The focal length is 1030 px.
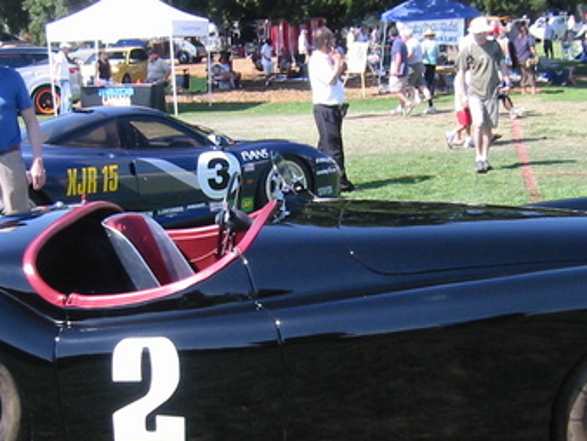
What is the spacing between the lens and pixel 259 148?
986 cm

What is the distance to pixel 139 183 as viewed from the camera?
352 inches

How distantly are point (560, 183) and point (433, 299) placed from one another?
26.3ft

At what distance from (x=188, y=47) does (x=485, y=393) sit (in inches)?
1859

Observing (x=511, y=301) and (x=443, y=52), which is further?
(x=443, y=52)

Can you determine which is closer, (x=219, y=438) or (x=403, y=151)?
(x=219, y=438)

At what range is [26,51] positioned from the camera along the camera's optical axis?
83.9ft

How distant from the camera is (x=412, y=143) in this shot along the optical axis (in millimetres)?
16590

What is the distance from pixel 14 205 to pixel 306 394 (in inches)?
142

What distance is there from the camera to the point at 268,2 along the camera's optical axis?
37.8m

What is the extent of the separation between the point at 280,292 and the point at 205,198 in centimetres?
545

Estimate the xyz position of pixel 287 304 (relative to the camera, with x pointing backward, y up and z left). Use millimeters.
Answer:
(-3869, -319, 23)

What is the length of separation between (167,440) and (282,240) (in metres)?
0.90

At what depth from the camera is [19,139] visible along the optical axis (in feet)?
21.8

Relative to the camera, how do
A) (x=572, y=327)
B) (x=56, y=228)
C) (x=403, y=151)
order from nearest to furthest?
1. (x=572, y=327)
2. (x=56, y=228)
3. (x=403, y=151)

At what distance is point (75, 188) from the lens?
857 centimetres

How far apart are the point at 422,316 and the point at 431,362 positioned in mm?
166

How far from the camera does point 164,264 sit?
4.60 meters

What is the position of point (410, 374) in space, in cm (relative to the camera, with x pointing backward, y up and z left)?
(-371, -56, -42)

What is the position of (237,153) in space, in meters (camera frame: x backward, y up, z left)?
(-9.48, 0.61, 0.52)

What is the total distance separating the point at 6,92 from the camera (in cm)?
651

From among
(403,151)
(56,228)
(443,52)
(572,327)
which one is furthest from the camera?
(443,52)
